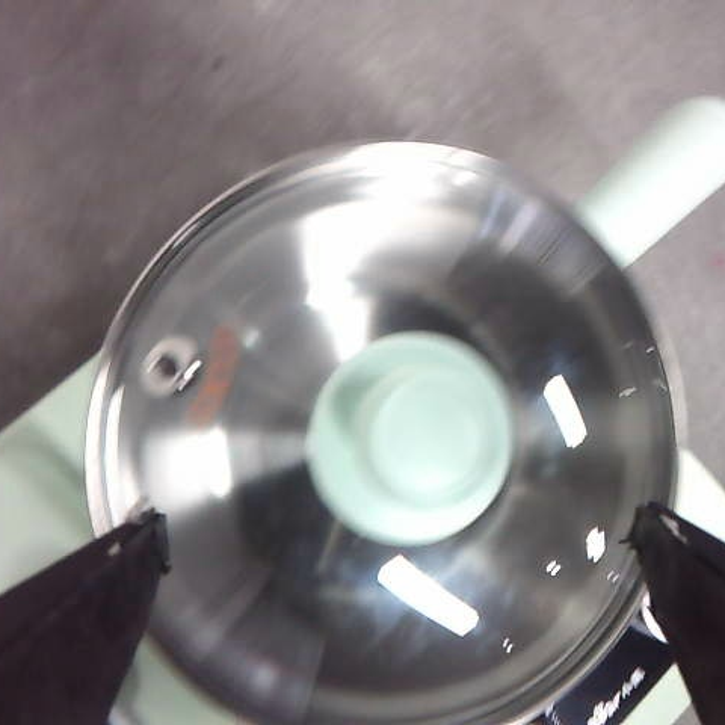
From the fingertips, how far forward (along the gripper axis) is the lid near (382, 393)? 26 millimetres
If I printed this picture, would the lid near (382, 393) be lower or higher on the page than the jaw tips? higher
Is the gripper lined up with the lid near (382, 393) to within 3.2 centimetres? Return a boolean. true
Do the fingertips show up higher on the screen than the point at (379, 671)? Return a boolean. true
